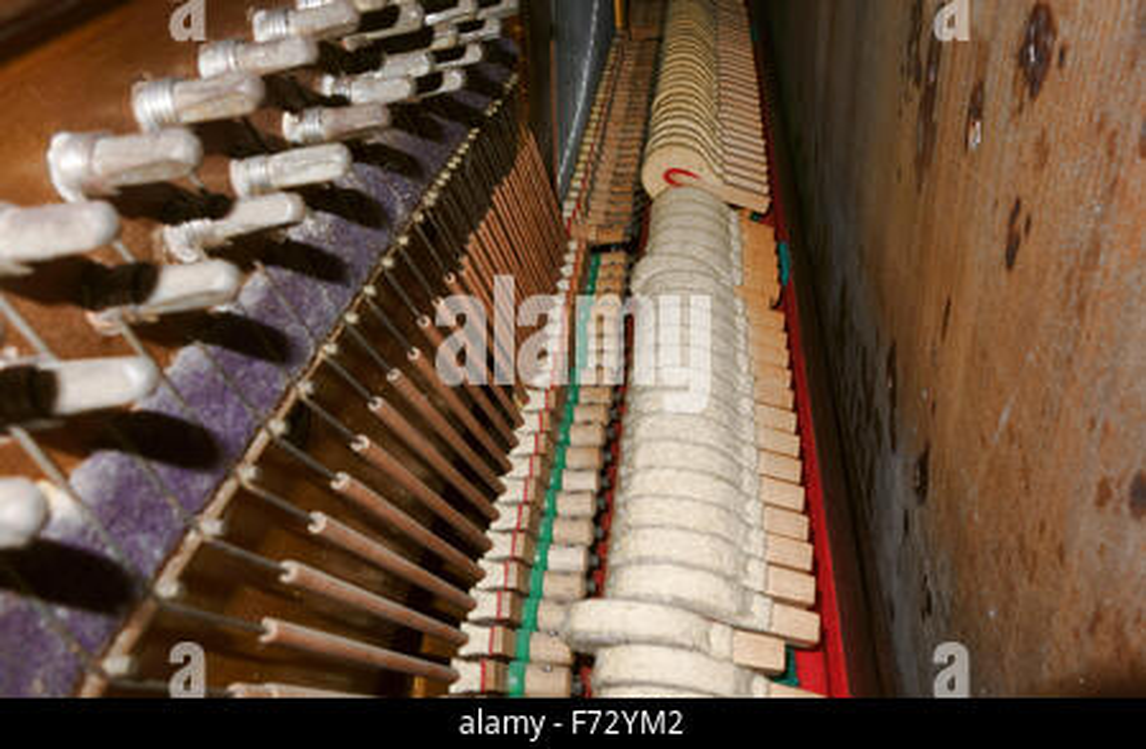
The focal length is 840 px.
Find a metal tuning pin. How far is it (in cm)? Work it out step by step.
Location: (120, 161)
Edge pixels: (49, 169), (202, 151)
Span in pixels = √((202 - 49)² + (169 - 151)²) = 154 px
Real span ≈ 2.8 cm
Depth = focal length · real span / span in pixels = 840 · 2.8 / 154 = 15.3 cm
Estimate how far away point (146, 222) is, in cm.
18.6
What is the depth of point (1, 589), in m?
0.151
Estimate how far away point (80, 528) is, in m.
0.163
